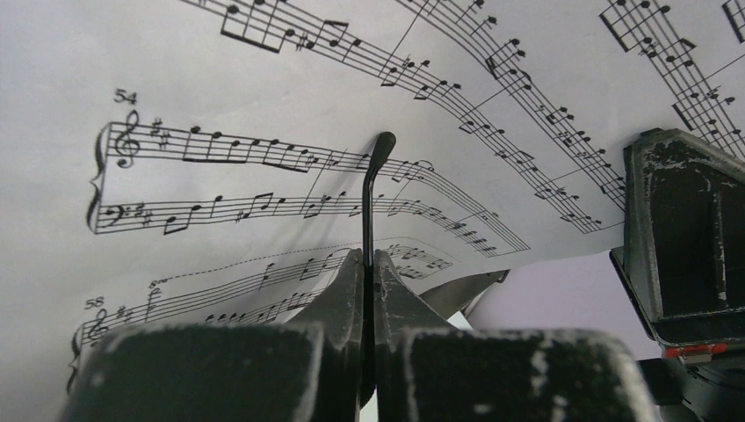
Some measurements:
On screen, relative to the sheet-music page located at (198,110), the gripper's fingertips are lower.
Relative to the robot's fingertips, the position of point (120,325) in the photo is lower.
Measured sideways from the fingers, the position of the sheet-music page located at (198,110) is 3.7 cm to the left.
